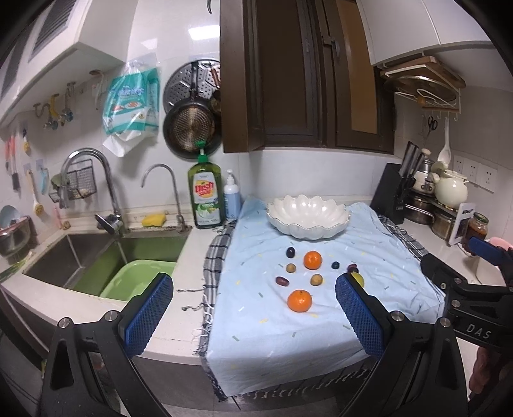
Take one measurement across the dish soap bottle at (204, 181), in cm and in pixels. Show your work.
True size ≈ 29.5 cm
Endpoints: (201, 140), (209, 227)
Size in the image = √((209 - 201)² + (227 - 140)²) = 87 px
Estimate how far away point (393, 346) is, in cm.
4.8
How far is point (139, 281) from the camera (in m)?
0.66
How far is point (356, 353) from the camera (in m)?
0.28
